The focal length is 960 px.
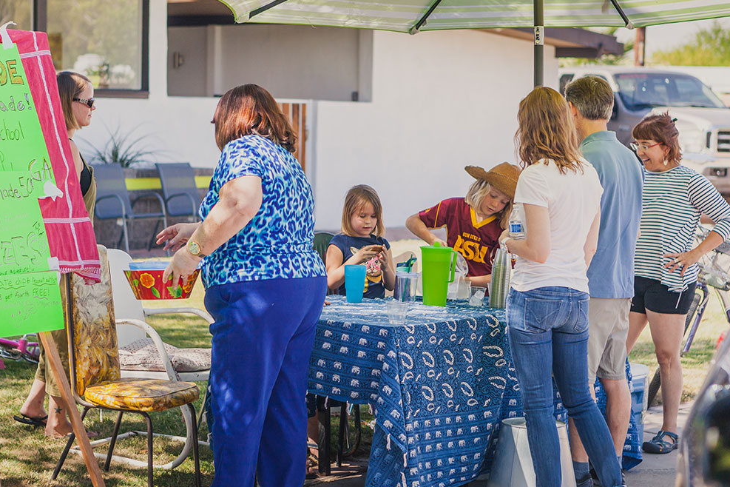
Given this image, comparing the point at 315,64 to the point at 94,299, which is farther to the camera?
the point at 315,64

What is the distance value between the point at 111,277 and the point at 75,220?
1341 millimetres

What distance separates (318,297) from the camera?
150 inches

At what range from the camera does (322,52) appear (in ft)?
57.4

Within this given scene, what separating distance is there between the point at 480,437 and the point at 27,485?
206cm

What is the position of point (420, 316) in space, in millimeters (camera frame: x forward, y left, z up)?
(4242, -244, -320)

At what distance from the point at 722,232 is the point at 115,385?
3.16m

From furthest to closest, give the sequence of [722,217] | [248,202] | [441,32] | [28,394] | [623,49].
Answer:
[623,49]
[441,32]
[28,394]
[722,217]
[248,202]

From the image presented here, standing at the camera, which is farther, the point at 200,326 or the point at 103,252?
the point at 200,326

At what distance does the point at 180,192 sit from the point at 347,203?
315 inches

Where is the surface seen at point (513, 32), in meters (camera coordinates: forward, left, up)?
(18.28, -2.83, 4.02)

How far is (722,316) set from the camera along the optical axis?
937cm

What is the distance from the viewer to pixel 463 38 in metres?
18.1

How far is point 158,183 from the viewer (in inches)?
509

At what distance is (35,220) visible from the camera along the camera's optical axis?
3615 mm

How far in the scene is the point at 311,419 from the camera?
4935 millimetres

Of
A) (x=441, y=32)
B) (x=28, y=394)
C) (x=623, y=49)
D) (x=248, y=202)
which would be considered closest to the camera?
(x=248, y=202)

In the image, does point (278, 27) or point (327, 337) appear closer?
point (327, 337)

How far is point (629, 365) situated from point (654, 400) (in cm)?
136

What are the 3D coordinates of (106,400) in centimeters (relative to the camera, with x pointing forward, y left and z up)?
(416, 111, -68)

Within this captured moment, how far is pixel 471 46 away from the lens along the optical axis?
1840 centimetres

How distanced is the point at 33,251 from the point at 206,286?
65 centimetres

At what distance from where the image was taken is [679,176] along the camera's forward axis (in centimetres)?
505
